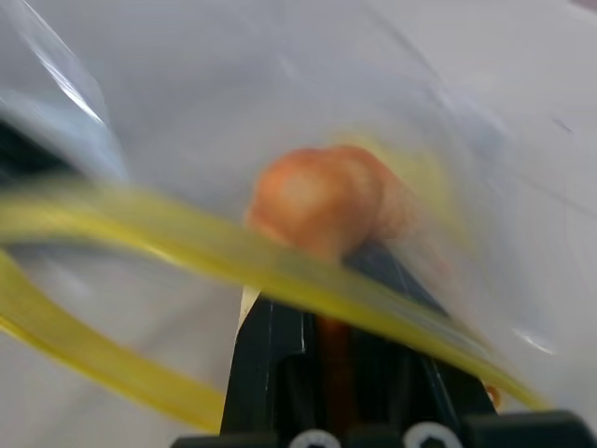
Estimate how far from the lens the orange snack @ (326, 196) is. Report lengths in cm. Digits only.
8.0

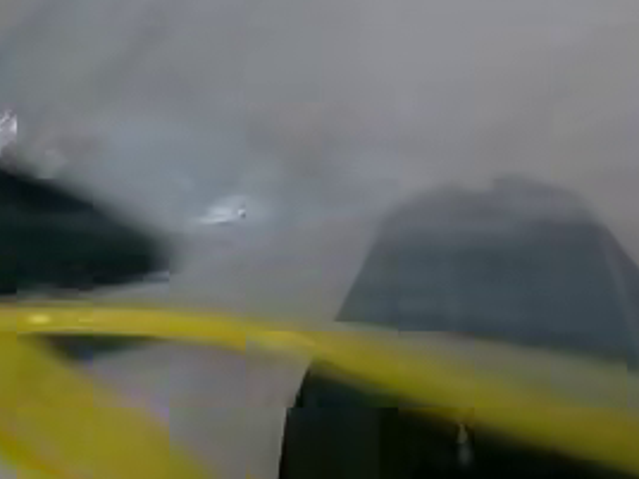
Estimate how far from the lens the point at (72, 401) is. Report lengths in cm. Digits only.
12.4

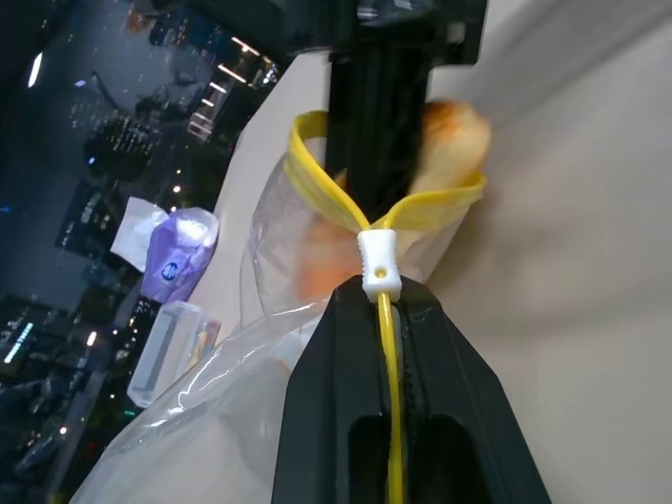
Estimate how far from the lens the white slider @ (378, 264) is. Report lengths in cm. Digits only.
8.2

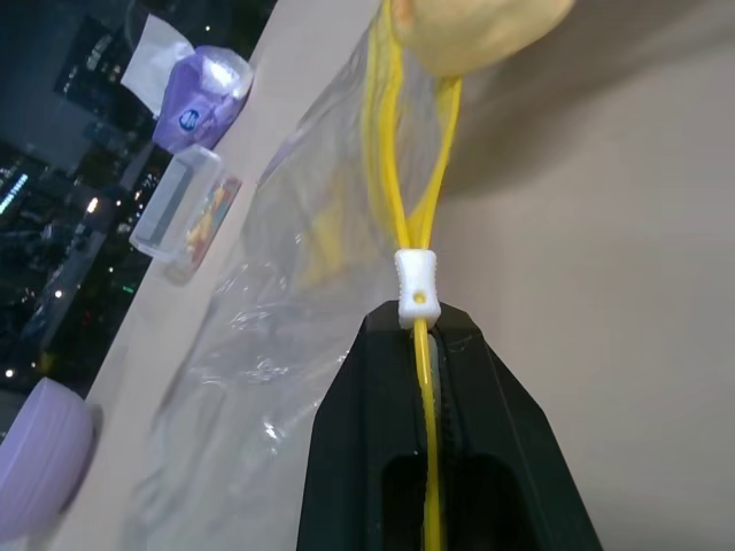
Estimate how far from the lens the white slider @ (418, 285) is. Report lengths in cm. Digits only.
8.0

